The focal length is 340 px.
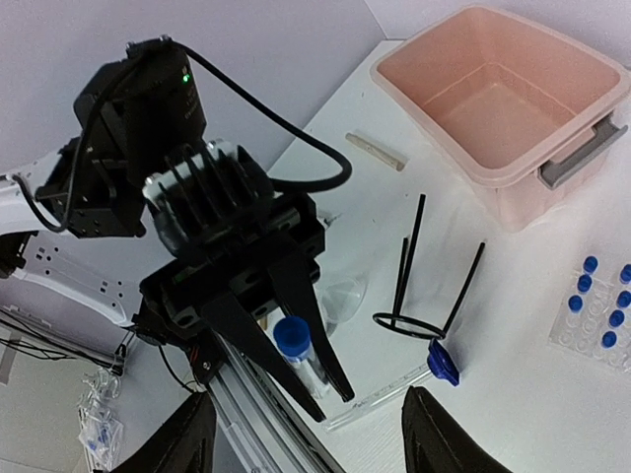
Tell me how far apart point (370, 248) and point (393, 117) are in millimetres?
263

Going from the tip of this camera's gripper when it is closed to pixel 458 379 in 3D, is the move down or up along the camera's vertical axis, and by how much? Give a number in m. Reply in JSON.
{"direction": "down", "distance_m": 0.095}

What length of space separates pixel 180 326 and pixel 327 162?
1.711ft

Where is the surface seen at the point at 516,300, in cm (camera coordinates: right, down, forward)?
(22.7, 6.9, 31.9)

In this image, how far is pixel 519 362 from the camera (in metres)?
0.287

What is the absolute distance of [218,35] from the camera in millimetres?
554

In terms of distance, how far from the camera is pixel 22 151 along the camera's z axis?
43.0 centimetres

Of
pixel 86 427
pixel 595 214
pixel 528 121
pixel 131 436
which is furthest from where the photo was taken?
pixel 86 427

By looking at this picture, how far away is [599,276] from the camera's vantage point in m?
0.267

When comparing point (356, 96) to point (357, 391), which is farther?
point (356, 96)

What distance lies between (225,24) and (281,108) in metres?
0.222

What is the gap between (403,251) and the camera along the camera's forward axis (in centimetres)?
43.0

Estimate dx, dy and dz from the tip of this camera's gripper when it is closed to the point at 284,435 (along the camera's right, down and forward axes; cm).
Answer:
(-3.0, 20.6, 29.7)

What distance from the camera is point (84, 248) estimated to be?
55.2 cm

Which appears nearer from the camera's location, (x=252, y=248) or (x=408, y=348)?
(x=252, y=248)

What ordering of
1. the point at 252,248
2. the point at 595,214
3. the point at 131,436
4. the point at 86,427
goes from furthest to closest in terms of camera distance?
1. the point at 86,427
2. the point at 131,436
3. the point at 595,214
4. the point at 252,248

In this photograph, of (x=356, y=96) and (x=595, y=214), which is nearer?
(x=595, y=214)

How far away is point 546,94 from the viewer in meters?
0.352

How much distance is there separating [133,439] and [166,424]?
27.42 inches

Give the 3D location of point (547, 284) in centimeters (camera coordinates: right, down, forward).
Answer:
(26.1, 5.2, 30.4)

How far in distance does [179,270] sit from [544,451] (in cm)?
35.3

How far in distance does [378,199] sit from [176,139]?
1.245ft

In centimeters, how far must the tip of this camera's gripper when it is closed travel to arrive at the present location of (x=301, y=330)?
3.4

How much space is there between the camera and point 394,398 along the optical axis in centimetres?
34.6

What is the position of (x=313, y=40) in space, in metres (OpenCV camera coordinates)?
(0.010, -0.435, 0.666)

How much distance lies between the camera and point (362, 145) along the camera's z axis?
0.575 metres

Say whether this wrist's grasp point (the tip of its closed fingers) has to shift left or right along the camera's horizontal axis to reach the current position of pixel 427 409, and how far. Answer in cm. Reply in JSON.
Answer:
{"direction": "right", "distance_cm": 3.2}
